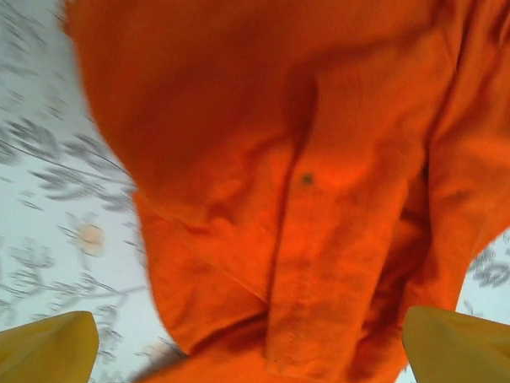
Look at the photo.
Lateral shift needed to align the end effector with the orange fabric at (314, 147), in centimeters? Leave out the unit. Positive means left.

-3.4

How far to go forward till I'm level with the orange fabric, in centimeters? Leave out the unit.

9.5

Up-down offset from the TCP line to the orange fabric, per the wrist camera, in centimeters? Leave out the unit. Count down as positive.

-2.4

